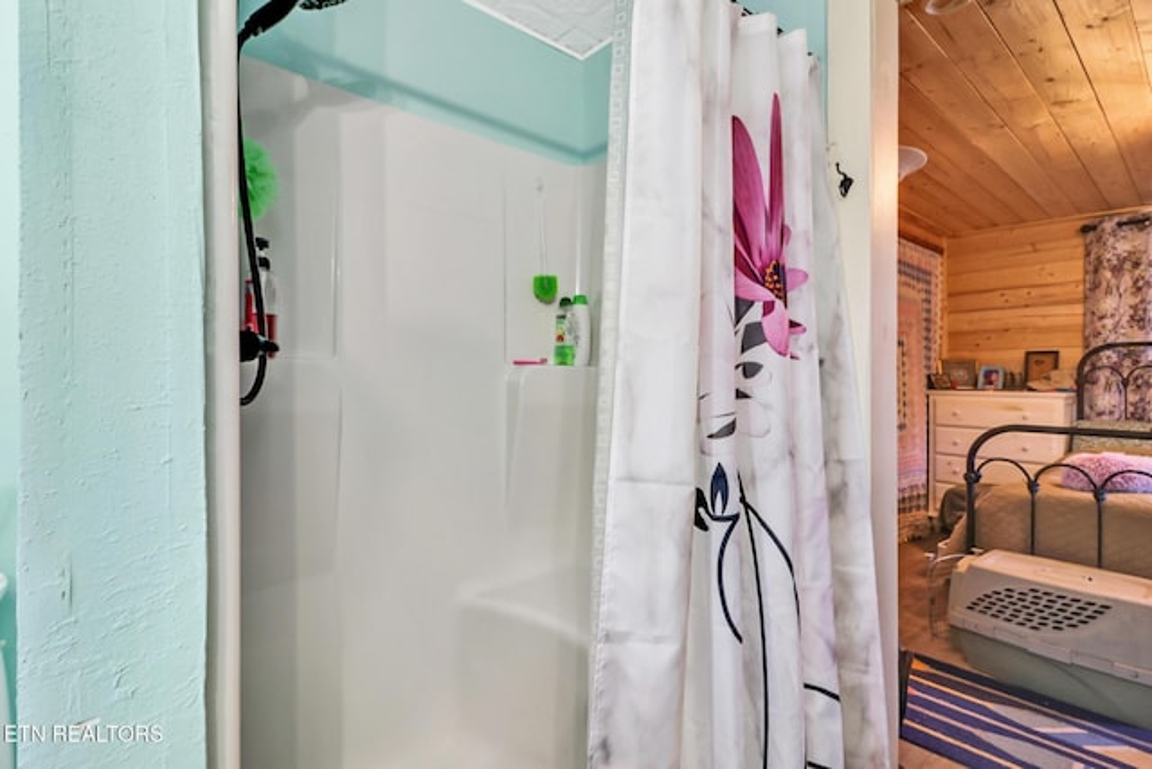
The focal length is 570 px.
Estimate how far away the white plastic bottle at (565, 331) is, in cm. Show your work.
Opposite edges: (566, 296), (563, 365)
Real size ≈ 17.6 cm
Size in the image = √((566 − 563)² + (365 − 296)²) = 69 px
Distance = focal length × real size / size in the image = 570 × 17.6 / 69 = 145.4 cm
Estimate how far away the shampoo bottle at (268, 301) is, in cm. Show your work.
Opposite edges: (265, 238), (276, 352)
Real size ≈ 20.2 cm
Size in the image = √((276 − 265)² + (352 − 238)²) = 115 px
Distance = focal length × real size / size in the image = 570 × 20.2 / 115 = 100.1 cm
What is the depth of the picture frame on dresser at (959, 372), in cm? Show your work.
Opposite edges: (941, 374), (977, 374)
Real size ≈ 28.0 cm
Size in the image = 977 − 941 = 36 px
Distance = focal length × real size / size in the image = 570 × 28.0 / 36 = 443.3 cm
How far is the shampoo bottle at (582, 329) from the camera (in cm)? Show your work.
Opposite edges: (579, 293), (582, 366)
Real size ≈ 18.4 cm
Size in the image = √((582 − 579)² + (366 − 293)²) = 73 px
Distance = focal length × real size / size in the image = 570 × 18.4 / 73 = 143.7 cm
